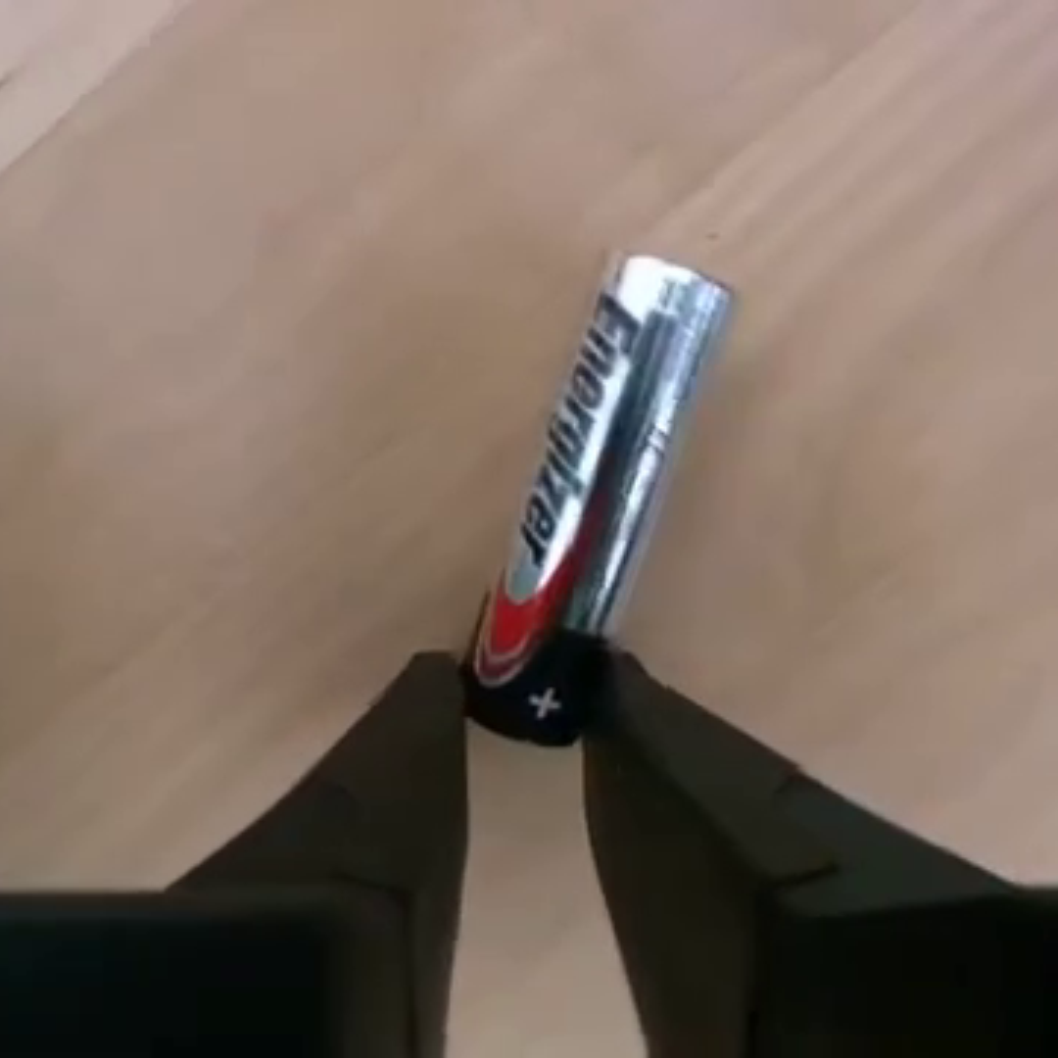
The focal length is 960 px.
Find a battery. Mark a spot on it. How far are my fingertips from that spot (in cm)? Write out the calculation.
Where the fingertips would meet: pixel (528, 705), depth ≈ 11.0 cm
Battery: pixel (662, 307), depth ≈ 8.2 cm
Ahead = object depth − fingertip depth = 8.2 − 11.0 = -2.8 cm
Right of the fingertips ≈ 0.9 cm
Down from the fingertips ≈ -3.9 cm
Distance = √(ahead² + right² + down²) = √((-2.8)² + 0.9² + (-3.9)²) = 4.9 cm
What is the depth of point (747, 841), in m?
0.065
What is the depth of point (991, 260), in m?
0.086
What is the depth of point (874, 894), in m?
0.057
